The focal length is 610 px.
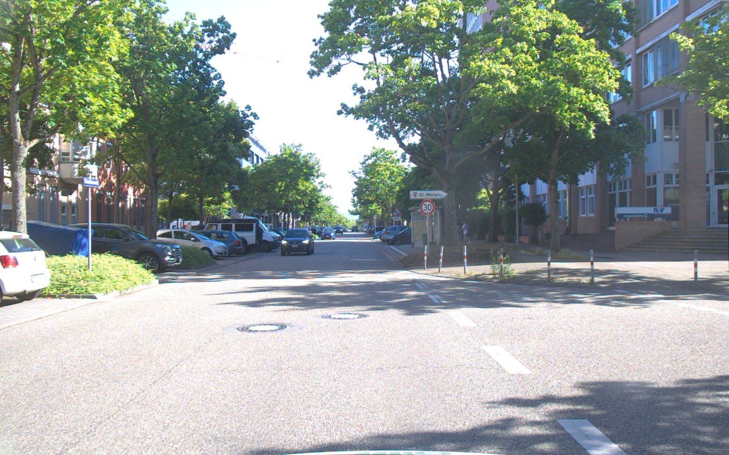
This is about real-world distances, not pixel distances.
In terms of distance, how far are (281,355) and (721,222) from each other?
3418 cm

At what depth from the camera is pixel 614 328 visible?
29.1 feet

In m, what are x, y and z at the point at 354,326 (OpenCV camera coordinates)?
(-0.24, 1.46, 9.12)

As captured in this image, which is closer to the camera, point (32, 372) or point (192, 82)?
point (32, 372)

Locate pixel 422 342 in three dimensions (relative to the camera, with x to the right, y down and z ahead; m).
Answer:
(0.67, 1.46, 7.93)

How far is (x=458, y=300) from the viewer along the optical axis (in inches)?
484

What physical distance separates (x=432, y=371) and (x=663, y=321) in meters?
4.94

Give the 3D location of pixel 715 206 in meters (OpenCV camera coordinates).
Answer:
(19.49, -0.96, 34.57)

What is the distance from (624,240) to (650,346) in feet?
81.9

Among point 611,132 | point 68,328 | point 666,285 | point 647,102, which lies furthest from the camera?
point 647,102

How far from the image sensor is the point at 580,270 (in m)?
18.9

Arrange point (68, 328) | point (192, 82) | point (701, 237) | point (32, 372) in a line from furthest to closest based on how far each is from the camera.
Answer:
point (701, 237)
point (192, 82)
point (68, 328)
point (32, 372)

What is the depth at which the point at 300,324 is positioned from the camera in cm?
946

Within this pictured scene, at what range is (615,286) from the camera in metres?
15.5

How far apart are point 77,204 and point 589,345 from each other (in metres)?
39.5

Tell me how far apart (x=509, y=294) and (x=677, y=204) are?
25.0 m

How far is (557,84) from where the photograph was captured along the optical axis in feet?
65.6

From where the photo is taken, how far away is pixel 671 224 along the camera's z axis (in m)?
36.1

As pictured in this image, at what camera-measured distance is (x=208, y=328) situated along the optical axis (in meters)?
9.18

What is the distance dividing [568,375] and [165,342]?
5.15 meters

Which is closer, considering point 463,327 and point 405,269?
point 463,327

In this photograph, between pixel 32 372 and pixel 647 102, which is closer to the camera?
pixel 32 372

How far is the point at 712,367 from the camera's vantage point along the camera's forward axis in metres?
6.48
